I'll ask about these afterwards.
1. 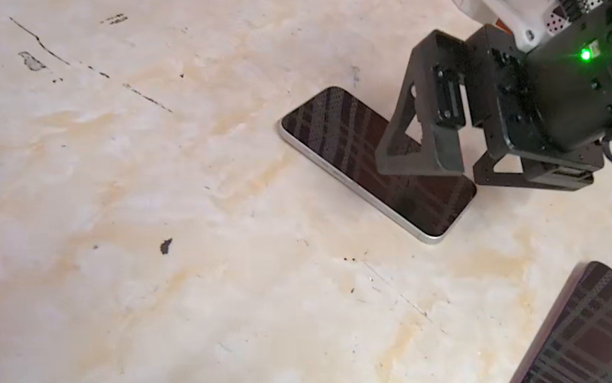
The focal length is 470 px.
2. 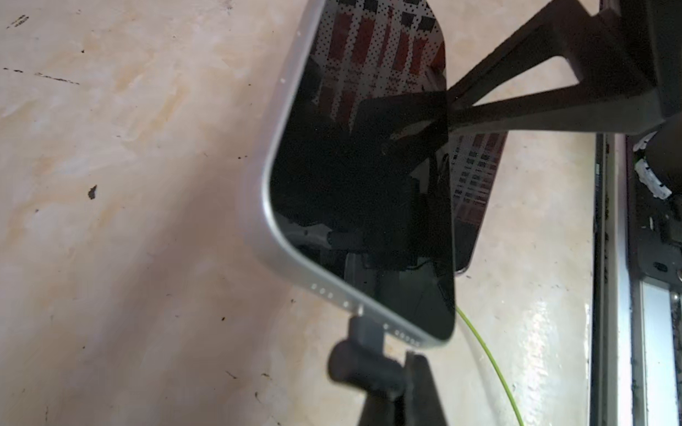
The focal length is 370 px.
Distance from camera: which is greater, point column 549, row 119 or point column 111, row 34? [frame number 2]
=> Point column 111, row 34
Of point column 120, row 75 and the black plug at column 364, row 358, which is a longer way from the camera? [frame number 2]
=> Point column 120, row 75
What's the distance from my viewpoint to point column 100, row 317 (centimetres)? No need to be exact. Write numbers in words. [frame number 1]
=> Twenty-seven centimetres
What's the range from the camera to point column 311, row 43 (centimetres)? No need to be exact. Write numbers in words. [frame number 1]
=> Forty-six centimetres
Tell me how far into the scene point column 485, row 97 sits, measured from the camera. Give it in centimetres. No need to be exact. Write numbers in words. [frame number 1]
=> Twenty-four centimetres
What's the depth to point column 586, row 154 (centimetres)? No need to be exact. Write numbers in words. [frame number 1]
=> Twenty-six centimetres
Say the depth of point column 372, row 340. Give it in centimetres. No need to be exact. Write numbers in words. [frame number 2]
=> Eight centimetres
